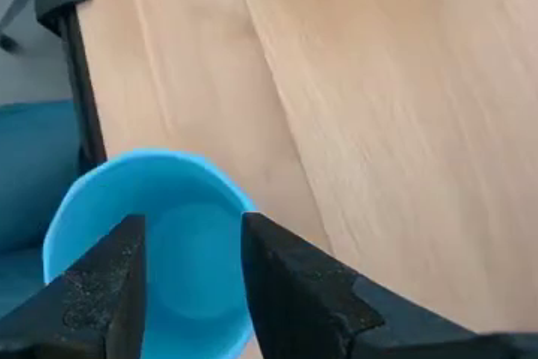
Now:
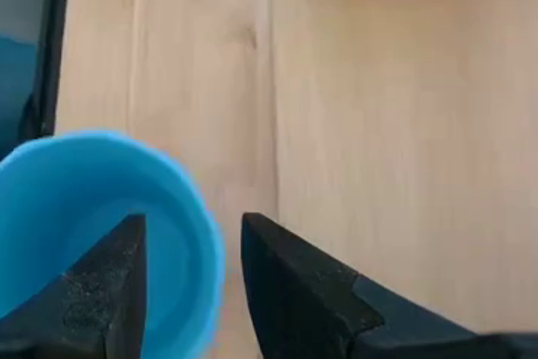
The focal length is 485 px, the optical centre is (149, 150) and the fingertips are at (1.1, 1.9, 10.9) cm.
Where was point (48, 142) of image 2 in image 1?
[97, 171]
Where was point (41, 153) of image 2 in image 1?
[94, 182]
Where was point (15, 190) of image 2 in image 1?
[83, 220]
